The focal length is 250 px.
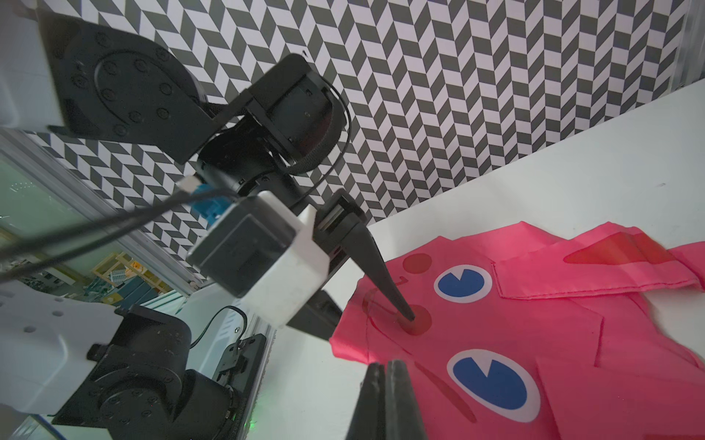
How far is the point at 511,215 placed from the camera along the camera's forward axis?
1.121 ft

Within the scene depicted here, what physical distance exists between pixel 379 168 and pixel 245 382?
1.249 ft

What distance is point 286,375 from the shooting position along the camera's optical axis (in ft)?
0.958

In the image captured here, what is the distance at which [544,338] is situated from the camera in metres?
0.193

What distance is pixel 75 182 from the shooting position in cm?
45.3

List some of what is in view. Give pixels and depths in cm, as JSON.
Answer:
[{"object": "pink raincoat", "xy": [553, 323], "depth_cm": 20.0}]

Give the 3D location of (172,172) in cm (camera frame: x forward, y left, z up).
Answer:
(45.2, 34.4, 9.1)

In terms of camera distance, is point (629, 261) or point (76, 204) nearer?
point (629, 261)

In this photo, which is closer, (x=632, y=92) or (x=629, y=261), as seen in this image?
(x=629, y=261)

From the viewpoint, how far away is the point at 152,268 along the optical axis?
531mm

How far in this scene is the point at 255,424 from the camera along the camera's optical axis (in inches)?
10.44

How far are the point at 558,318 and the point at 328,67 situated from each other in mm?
402

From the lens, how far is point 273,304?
4.19 inches

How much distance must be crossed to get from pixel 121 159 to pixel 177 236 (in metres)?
0.161

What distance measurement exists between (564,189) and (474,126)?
0.585 feet

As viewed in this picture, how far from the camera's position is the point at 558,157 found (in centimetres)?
40.0

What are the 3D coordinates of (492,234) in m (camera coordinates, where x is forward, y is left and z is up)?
(0.316, -0.170, -0.011)

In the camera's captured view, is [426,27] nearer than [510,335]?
No
